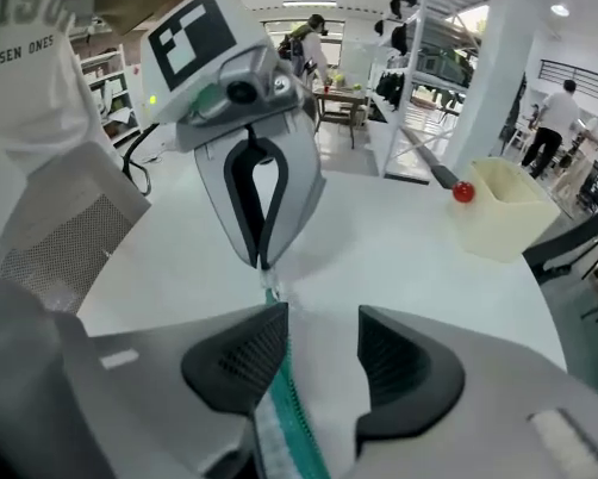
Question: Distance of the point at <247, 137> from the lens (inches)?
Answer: 4.3in

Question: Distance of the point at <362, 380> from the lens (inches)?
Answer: 4.5in

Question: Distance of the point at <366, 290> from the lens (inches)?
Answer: 6.4in

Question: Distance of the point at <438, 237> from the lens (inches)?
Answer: 7.7in

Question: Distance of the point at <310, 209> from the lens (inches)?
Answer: 4.8in

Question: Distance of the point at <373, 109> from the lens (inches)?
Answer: 110.5in

